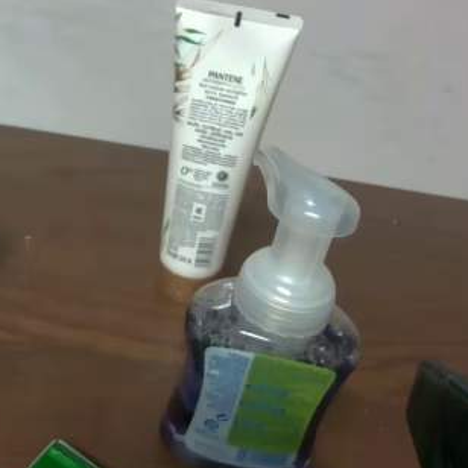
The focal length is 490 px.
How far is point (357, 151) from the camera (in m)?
0.59
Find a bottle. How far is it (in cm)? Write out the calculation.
Location: (272, 339)
Opposite edges: (199, 290), (358, 360)
Apparent size = √((358 - 199)² + (360 - 290)²) = 174 px
Actual size ≈ 7.7 cm
Distance = focal length × actual size / apparent size = 490 × 7.7 / 174 = 21.7 cm
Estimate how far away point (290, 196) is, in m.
0.19
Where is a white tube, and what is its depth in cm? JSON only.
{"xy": [236, 40], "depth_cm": 29.3}
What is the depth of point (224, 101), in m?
0.30
